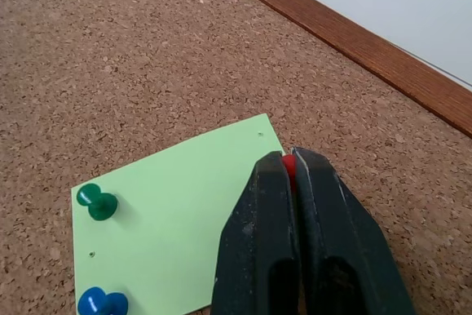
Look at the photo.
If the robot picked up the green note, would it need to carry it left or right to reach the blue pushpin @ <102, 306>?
Left.
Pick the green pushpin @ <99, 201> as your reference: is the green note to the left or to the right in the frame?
Right.
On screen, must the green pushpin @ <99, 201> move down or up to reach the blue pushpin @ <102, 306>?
Down.
